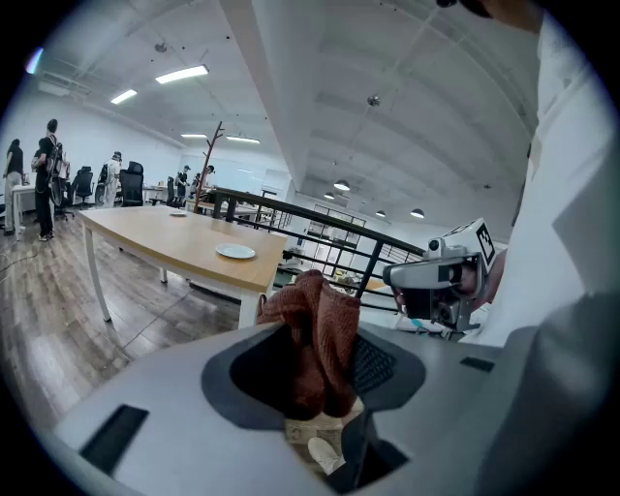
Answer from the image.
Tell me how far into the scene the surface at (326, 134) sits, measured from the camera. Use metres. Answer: 3.338 m
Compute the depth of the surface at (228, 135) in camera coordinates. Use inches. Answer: 150.3 in
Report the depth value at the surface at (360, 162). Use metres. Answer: 4.116 m
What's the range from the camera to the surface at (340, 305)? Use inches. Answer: 3.3 in
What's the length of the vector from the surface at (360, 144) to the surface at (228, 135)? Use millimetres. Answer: 4296 mm
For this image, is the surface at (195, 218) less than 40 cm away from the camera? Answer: no
